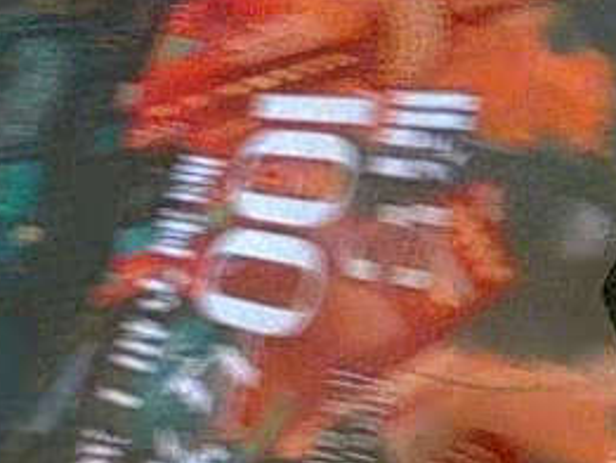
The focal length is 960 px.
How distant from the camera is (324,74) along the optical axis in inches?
6.39

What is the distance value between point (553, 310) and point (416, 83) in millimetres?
43

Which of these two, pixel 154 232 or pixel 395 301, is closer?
pixel 395 301

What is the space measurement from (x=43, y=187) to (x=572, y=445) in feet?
0.40

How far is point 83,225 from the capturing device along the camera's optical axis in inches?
7.34

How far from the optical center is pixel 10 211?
202 millimetres

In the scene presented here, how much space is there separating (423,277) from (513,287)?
1.4cm

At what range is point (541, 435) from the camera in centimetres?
12.3

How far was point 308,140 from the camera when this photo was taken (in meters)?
0.16

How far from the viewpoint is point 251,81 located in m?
0.17

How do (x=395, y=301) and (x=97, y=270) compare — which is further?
(x=97, y=270)

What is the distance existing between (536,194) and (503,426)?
0.03 meters

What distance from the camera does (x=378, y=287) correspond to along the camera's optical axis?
0.470 ft

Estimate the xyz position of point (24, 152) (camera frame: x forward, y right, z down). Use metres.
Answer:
(0.205, -0.062, -0.017)

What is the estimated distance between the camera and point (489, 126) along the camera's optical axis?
5.55 inches

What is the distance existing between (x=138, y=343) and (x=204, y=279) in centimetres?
1.7

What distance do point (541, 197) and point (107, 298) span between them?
0.274 ft

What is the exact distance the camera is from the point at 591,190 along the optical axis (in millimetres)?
129

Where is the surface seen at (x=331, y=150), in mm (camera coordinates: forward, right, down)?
(157, 4, -13)

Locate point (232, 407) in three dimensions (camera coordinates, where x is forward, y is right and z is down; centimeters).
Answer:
(15.2, -1.2, 2.8)
